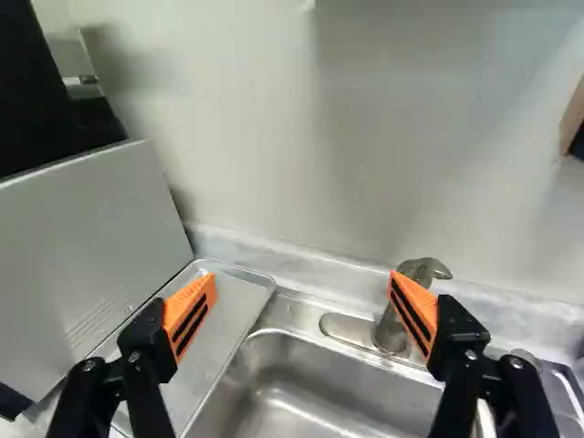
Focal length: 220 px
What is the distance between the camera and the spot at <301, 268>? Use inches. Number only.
19.5
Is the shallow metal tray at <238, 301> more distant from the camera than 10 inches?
Yes.
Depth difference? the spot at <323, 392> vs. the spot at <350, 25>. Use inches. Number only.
7.2
